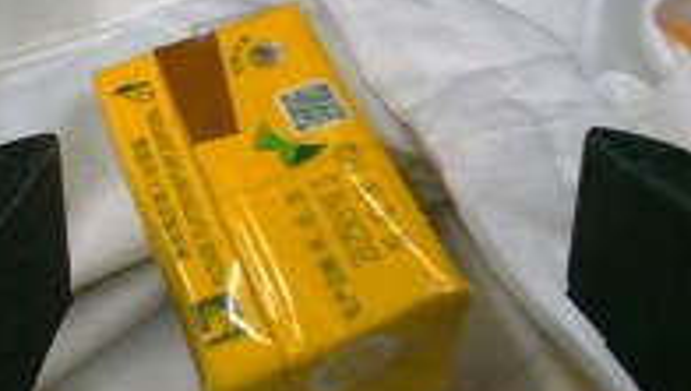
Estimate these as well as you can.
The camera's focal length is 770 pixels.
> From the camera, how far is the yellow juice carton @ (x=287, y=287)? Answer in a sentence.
That's 10.8 cm.
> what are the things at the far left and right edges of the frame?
They look like the two black jaws of the gripper.
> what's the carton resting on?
The carton is lying on a crumpled white fabric-like material.
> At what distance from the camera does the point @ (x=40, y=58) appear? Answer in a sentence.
Its depth is about 19.8 cm.
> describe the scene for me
A yellow drink carton with printed text, a QR code and a brown patch lies at an angle on wrinkled white material. Black gripper jaws come in from the left and right edges, with the carton between them in view. The image is a bit blurry, and there are small patches of orange near the right side.
